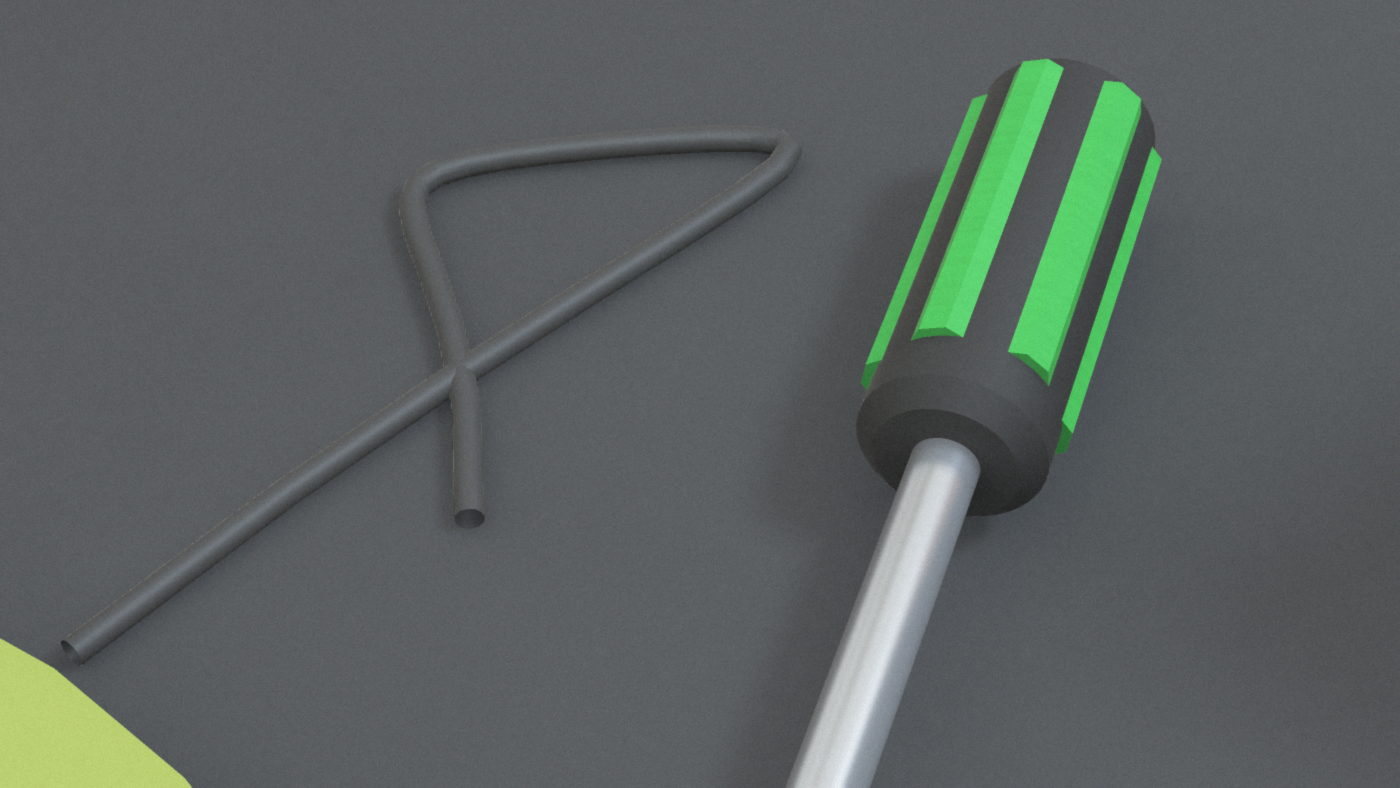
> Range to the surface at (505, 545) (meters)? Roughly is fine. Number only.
0.36
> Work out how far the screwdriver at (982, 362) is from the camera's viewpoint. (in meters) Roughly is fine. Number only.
0.35
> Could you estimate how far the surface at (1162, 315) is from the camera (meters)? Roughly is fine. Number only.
0.39
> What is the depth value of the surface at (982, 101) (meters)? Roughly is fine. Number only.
0.39
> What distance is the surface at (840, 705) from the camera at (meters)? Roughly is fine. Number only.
0.32
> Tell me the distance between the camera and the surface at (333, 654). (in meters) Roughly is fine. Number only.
0.35
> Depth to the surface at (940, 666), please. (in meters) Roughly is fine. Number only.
0.35
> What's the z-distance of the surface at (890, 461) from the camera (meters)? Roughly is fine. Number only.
0.36
